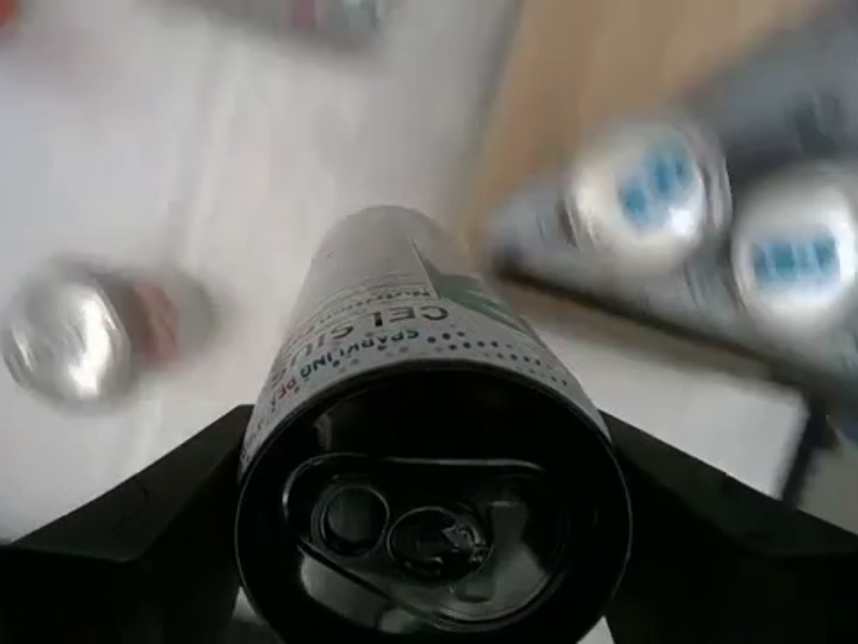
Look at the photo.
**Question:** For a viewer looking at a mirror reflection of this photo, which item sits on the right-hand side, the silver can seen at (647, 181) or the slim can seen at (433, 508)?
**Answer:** The slim can.

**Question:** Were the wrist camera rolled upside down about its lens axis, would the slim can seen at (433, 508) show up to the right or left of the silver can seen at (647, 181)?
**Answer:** Right.

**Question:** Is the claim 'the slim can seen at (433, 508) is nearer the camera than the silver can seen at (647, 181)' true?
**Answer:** Yes.

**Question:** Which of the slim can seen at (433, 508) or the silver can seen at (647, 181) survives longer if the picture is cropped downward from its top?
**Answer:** The slim can.

